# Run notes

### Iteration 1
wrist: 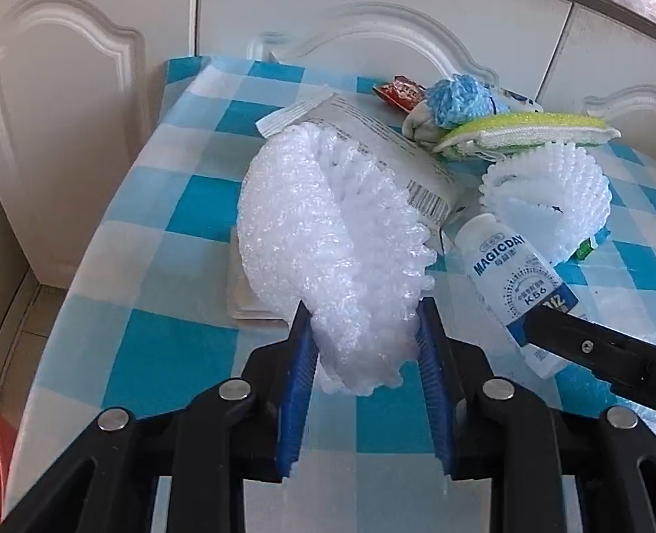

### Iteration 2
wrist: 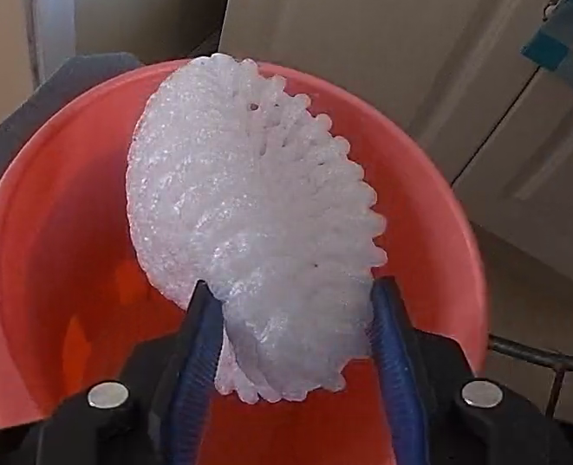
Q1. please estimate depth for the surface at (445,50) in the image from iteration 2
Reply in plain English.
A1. The camera depth at the surface at (445,50) in the image from iteration 2 is 23.2 inches.

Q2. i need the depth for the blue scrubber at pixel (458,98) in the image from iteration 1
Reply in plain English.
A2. Looking through the camera, the blue scrubber at pixel (458,98) in the image from iteration 1 is about 10.1 inches away.


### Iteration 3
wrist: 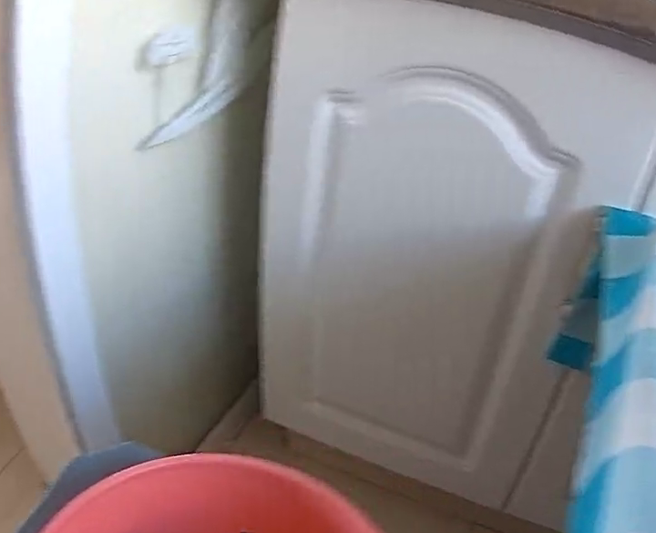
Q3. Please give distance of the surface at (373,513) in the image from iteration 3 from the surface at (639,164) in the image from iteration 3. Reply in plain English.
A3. The surface at (373,513) in the image from iteration 3 and the surface at (639,164) in the image from iteration 3 are 25.6 inches apart.

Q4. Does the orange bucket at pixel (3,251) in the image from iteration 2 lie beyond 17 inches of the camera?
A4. no


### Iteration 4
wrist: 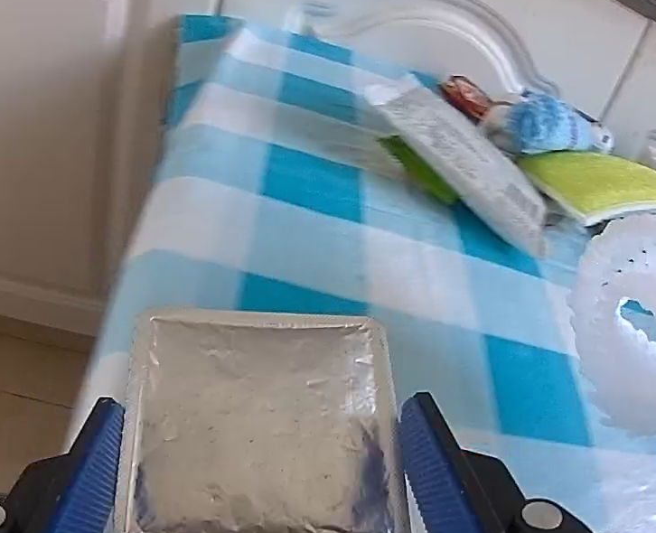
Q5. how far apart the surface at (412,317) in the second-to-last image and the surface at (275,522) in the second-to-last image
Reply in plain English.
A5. The distance of the surface at (412,317) in the second-to-last image from the surface at (275,522) in the second-to-last image is about 14.8 inches.


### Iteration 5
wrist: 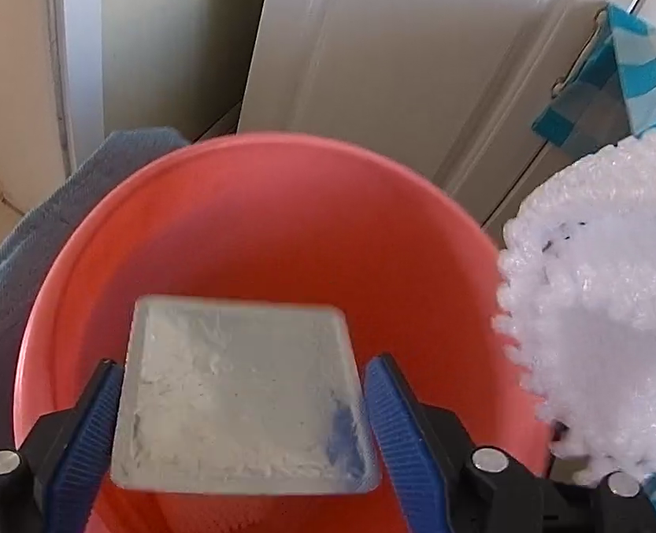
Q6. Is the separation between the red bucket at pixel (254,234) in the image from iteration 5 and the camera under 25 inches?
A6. yes

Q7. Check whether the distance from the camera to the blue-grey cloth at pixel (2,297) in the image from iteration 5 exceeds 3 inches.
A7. yes

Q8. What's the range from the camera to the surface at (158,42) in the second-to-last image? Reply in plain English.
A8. The surface at (158,42) in the second-to-last image has a depth from the camera of 18.4 inches.

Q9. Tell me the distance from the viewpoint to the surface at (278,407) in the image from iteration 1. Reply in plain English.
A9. By my estimate, the surface at (278,407) in the image from iteration 1 is 3.2 inches from the camera.

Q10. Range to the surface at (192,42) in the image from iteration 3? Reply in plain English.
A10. The z-distance from the camera to the surface at (192,42) in the image from iteration 3 is 23.2 inches.

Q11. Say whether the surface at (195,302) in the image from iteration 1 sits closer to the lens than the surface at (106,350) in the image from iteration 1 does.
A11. no

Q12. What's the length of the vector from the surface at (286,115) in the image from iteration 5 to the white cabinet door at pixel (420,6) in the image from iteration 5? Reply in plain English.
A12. The straight-line distance between the surface at (286,115) in the image from iteration 5 and the white cabinet door at pixel (420,6) in the image from iteration 5 is 10.7 inches.

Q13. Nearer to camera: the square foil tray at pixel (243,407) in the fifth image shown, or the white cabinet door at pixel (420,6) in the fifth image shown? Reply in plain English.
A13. Of the square foil tray at pixel (243,407) in the fifth image shown and the white cabinet door at pixel (420,6) in the fifth image shown, the lower depth value goes to the square foil tray.

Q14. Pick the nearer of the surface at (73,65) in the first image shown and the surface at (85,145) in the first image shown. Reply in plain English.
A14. Of the surface at (73,65) in the first image shown and the surface at (85,145) in the first image shown, nearest the camera position is the surface at (73,65) in the first image shown.

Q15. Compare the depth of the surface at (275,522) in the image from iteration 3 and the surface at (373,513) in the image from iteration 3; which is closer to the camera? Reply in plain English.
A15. Of the two, the surface at (275,522) in the image from iteration 3 and the surface at (373,513) in the image from iteration 3, the one nearest the camera is the surface at (275,522) in the image from iteration 3.

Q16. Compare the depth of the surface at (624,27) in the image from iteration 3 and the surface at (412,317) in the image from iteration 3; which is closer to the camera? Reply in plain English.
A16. Of the surface at (624,27) in the image from iteration 3 and the surface at (412,317) in the image from iteration 3, nearest the camera position is the surface at (624,27) in the image from iteration 3.

